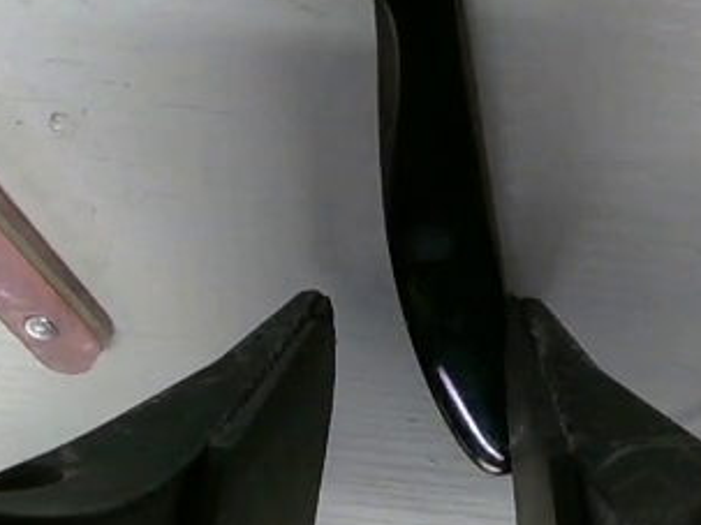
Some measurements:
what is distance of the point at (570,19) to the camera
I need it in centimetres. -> 11.8 cm or so.
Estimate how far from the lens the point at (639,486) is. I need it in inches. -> 2.8 in or so.
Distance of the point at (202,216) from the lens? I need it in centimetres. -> The point at (202,216) sits about 15.1 cm away.
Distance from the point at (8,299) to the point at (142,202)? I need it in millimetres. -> Straight line: 29 mm.
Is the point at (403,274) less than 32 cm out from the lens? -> yes
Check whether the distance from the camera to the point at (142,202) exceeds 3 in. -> yes
